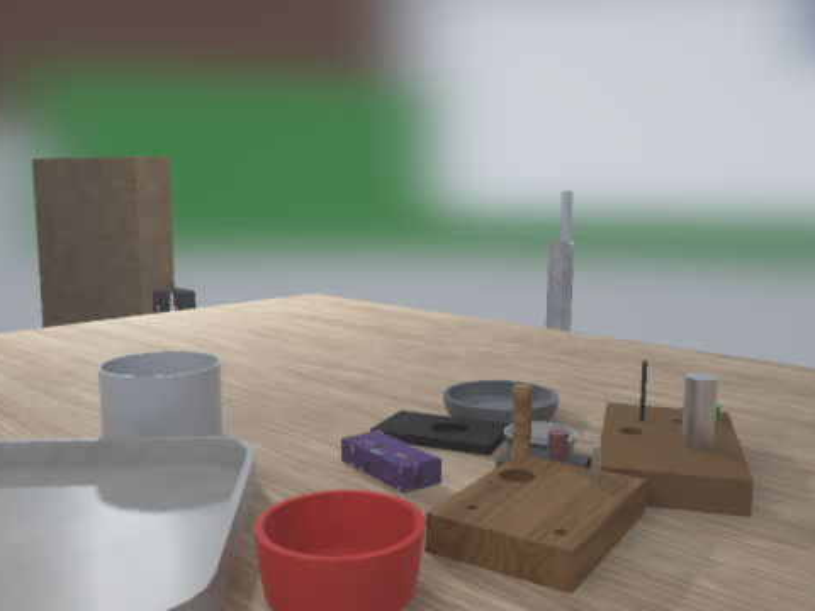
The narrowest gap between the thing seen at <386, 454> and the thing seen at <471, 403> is 112mm.
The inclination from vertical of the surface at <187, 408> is 0 degrees.
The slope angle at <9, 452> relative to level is 90 degrees.
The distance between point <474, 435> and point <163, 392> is 260mm.
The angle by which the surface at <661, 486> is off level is 90 degrees.
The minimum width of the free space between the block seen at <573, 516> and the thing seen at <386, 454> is 50mm.
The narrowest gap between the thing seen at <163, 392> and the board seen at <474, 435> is 130mm.
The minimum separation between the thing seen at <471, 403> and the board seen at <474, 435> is 7mm.
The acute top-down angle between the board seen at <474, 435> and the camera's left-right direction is 24 degrees.
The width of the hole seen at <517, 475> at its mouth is 25mm.
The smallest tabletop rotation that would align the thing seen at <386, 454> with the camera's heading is 37 degrees.
